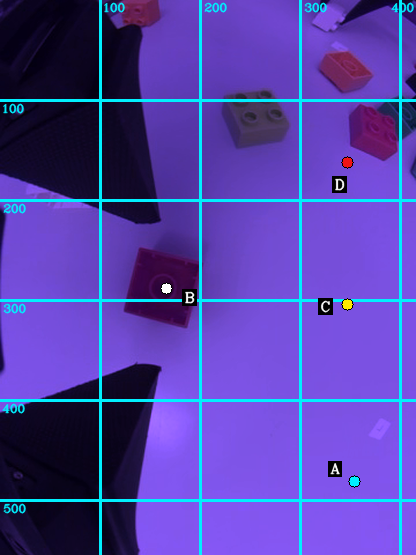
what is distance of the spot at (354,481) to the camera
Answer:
around 13.8cm
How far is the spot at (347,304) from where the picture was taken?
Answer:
around 14.5cm
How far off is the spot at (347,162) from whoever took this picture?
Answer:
around 15.1cm
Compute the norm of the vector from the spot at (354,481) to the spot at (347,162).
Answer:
around 24.4cm
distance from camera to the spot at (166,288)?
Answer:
around 12.6cm
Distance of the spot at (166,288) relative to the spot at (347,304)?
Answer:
around 10.8cm
